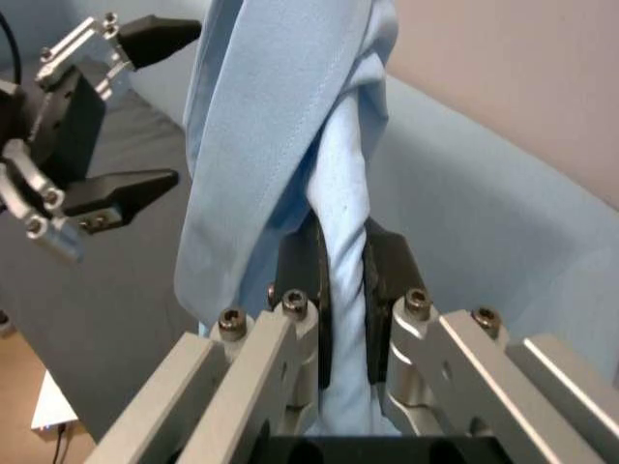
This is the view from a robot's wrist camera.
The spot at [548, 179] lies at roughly 58.7 cm from the camera.
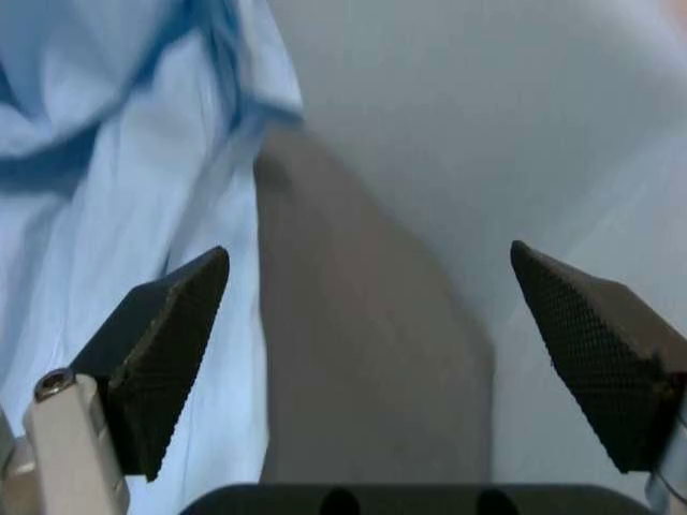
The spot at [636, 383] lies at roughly 7.4 cm from the camera.
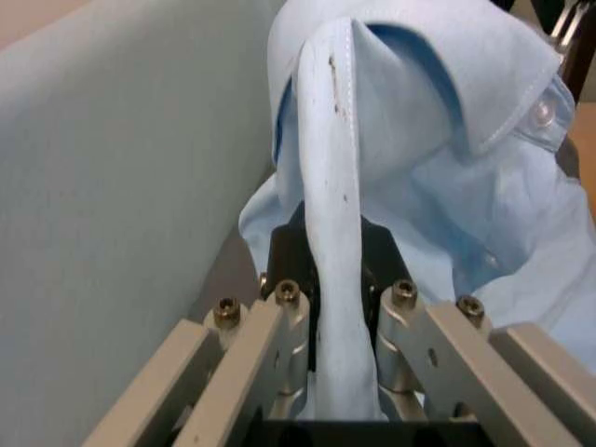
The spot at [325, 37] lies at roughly 11.6 cm from the camera.
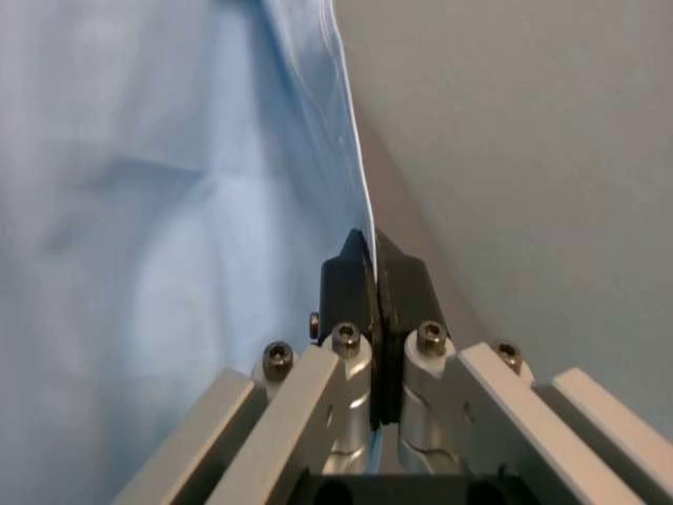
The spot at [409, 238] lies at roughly 41.1 cm from the camera.
